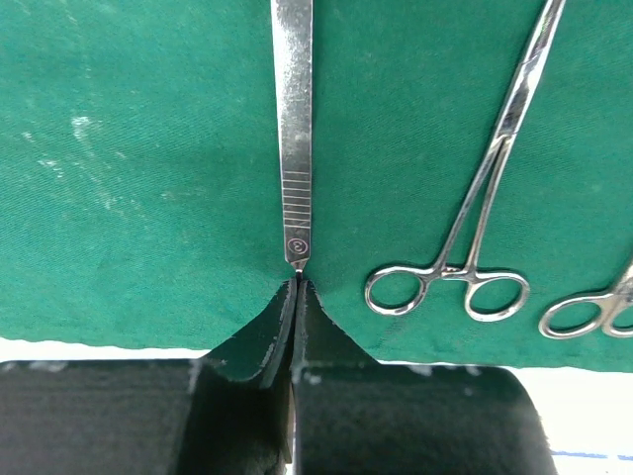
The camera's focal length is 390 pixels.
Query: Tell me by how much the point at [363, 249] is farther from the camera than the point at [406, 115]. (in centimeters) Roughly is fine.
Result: 3
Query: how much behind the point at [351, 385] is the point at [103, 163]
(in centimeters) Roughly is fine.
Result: 9
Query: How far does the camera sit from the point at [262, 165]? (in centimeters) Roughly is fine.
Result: 12
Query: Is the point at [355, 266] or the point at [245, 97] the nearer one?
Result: point at [245, 97]
